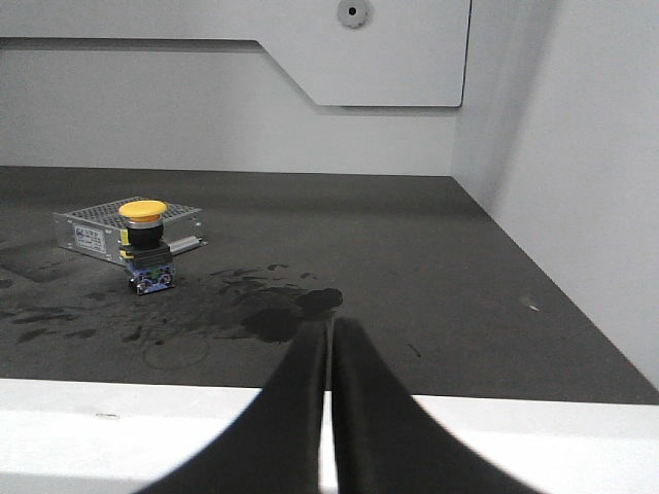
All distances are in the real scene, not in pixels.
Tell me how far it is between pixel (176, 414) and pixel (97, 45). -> 879 millimetres
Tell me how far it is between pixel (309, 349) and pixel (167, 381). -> 255 millimetres
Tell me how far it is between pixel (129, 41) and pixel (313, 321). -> 760 millimetres
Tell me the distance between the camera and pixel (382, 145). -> 986 millimetres
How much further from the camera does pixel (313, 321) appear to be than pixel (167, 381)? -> 80 millimetres
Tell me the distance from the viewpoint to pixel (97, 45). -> 939 millimetres
